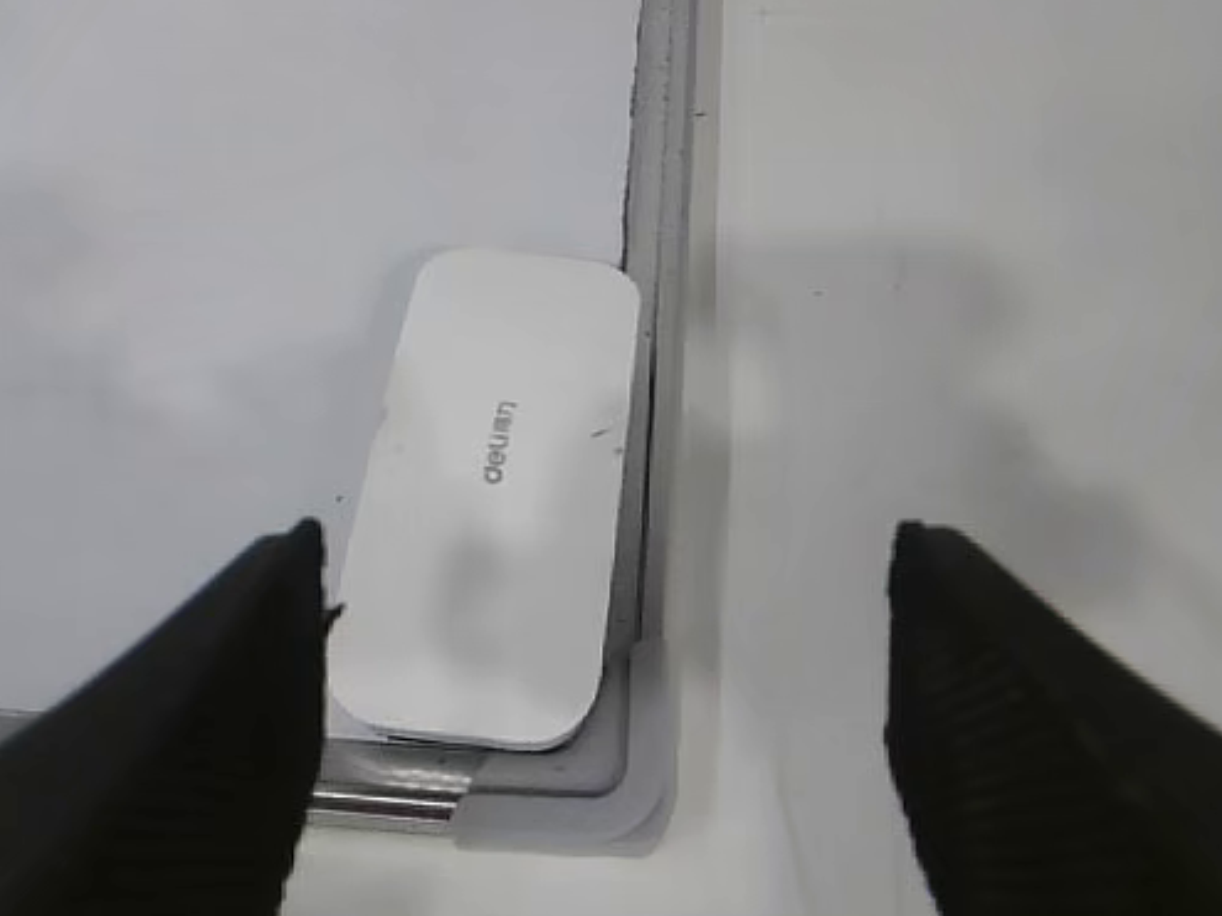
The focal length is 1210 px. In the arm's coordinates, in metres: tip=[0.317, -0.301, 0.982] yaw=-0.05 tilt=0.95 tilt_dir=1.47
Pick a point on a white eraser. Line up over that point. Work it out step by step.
White eraser: at (494, 495)
Spot straight below the gripper: (540, 855)
Gap right in the picture: about -0.013 m
Gap up in the picture: about 0.074 m
Picture right, in the arm's axes = (cos(yaw), sin(yaw)) = (cos(-0.05), sin(-0.05)) = (0.999, -0.050)
Picture up, in the arm's axes = (-sin(yaw), cos(yaw)) = (0.050, 0.999)
Move = gap right * picture right + gap up * picture up = -0.013 * (0.999, -0.050) + 0.074 * (0.050, 0.999) = (-0.009, 0.075) m
New position = tip + move = (0.317, -0.301) + (-0.009, 0.075) = (0.308, -0.226) m
Distance to move = sqrt((-0.009)^2 + 0.075^2) = 0.076 m
Already lined up (within 0.02 m)? 0.076 >= 0.02, so no
